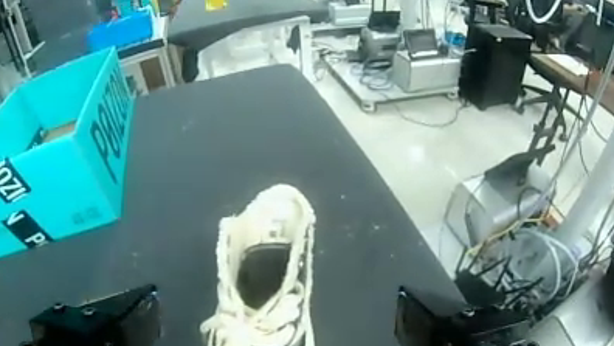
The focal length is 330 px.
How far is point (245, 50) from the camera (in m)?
2.730
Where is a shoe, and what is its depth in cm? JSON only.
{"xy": [258, 334], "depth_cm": 23.9}
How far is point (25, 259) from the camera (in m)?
0.391
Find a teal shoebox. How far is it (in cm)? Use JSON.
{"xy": [41, 174], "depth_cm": 34.5}
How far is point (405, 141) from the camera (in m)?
1.717
